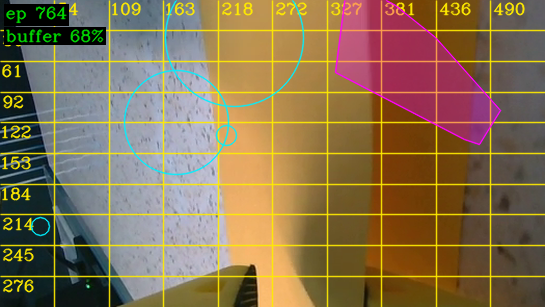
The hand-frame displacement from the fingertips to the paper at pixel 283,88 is zero centimetres left, three centimetres up and four centimetres forward.
